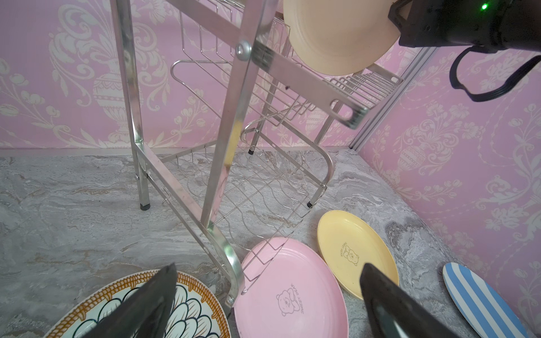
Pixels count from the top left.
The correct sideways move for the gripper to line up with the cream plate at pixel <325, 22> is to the right.
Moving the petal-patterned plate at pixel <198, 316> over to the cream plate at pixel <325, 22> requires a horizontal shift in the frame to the right.
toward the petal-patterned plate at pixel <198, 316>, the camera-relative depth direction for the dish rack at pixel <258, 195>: closer
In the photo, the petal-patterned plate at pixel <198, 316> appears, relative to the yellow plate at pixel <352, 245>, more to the left.
